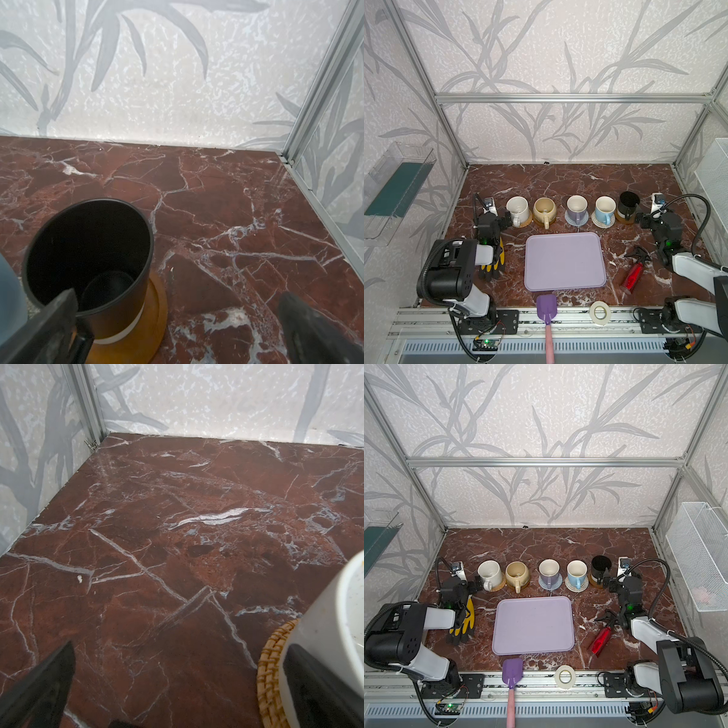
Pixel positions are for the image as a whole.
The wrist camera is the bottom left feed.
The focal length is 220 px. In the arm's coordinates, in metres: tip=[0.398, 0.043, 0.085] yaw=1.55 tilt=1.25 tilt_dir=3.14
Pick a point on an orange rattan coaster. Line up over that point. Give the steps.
Orange rattan coaster: at (271, 669)
Spot straight below the gripper: (183, 698)
Offset right in the picture ≈ 0.061 m
Offset up in the picture ≈ 0.013 m
Picture right, in the arm's axes = (cos(yaw), sin(yaw)) = (cos(1.55), sin(1.55)) = (0.021, 1.000)
Picture up, in the arm's axes = (-sin(yaw), cos(yaw)) = (-1.000, 0.021)
Move = offset right · picture right + offset up · picture up = 0.061 · (0.021, 1.000) + 0.013 · (-1.000, 0.021) = (-0.012, 0.061) m
Target = tip + move = (0.398, 0.043) + (-0.012, 0.061) = (0.386, 0.104) m
Distance to move = √((-0.012)² + 0.061²) = 0.062 m
Lined up before the move (within 0.02 m)? 0.062 ≥ 0.02, so no
